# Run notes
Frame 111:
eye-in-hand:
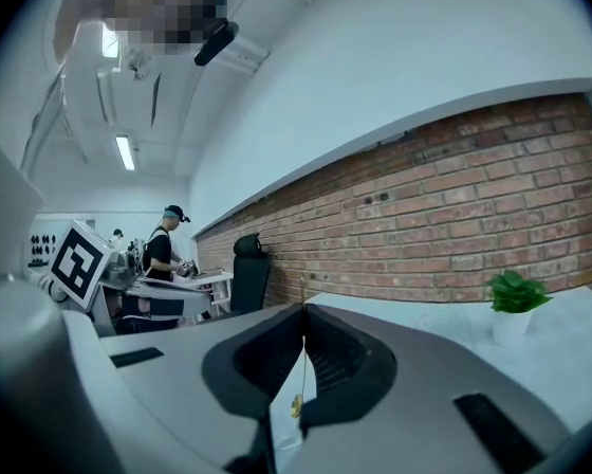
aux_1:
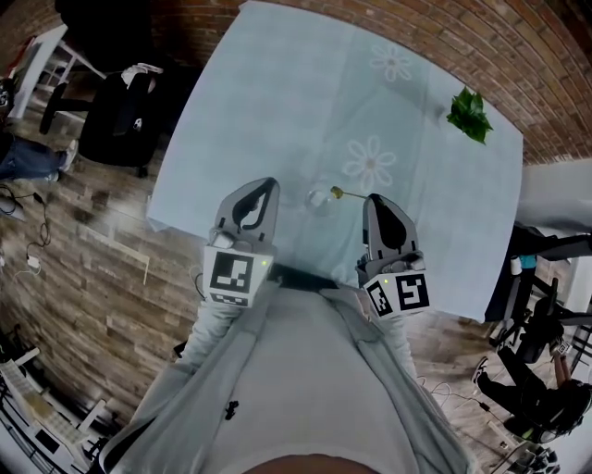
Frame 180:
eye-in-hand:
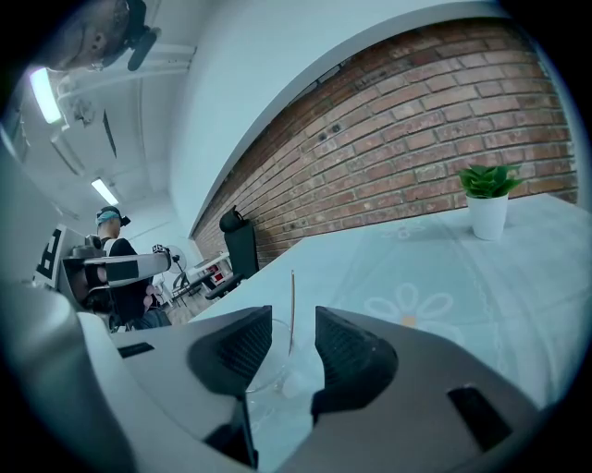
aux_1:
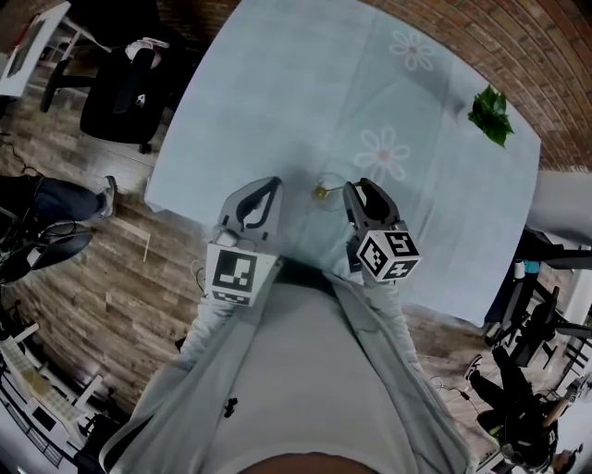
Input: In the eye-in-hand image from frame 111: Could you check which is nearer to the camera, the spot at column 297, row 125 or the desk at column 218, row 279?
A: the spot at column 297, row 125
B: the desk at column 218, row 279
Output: A
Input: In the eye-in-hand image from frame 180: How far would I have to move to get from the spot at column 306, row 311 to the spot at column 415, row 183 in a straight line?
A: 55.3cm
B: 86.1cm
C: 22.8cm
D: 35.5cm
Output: A
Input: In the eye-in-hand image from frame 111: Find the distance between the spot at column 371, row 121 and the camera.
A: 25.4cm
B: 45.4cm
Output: B
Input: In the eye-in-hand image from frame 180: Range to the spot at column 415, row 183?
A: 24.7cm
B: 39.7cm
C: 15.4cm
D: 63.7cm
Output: B
